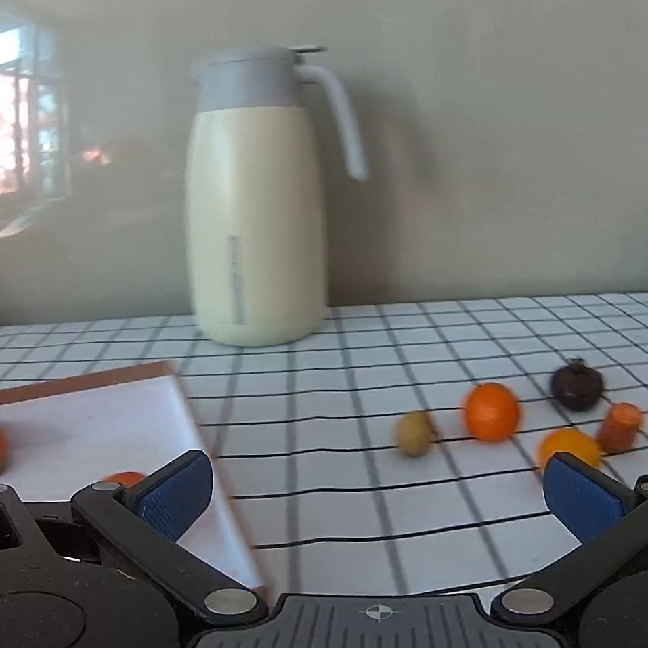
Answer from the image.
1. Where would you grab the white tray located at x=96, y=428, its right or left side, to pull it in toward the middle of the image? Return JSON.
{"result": "right"}
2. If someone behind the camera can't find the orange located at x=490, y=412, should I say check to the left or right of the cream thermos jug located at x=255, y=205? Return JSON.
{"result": "right"}
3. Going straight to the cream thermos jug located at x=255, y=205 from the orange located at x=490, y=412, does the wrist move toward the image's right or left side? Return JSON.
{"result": "left"}
